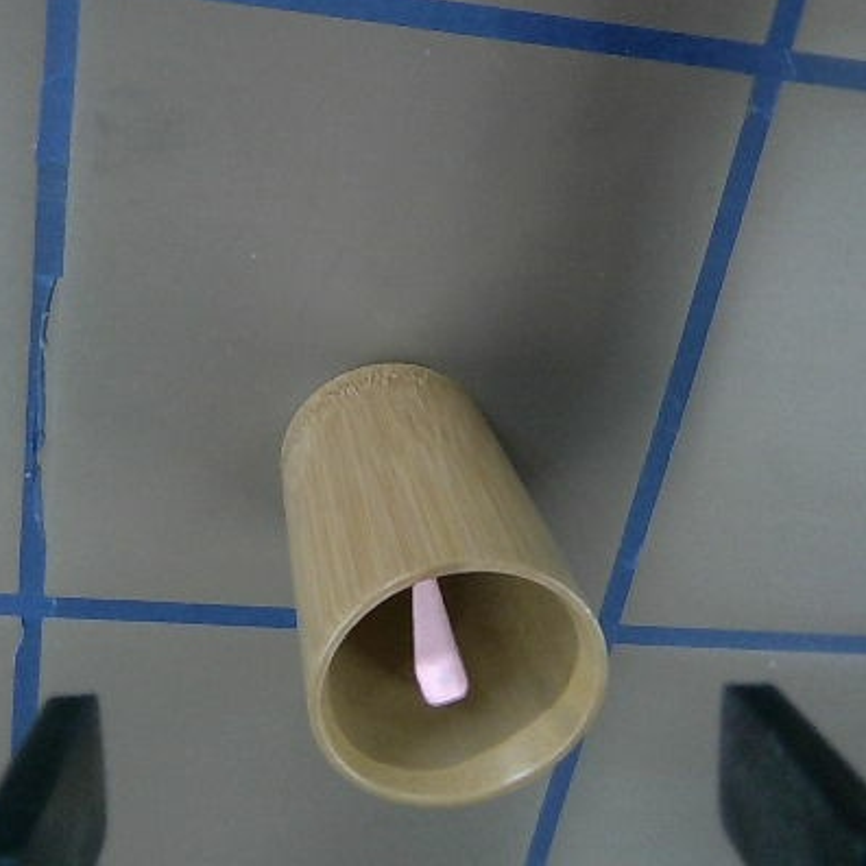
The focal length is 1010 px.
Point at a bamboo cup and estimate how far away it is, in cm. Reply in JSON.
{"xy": [404, 494], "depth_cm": 29.0}
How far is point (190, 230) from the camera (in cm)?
34.8
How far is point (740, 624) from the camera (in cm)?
43.8
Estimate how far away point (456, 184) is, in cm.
35.1
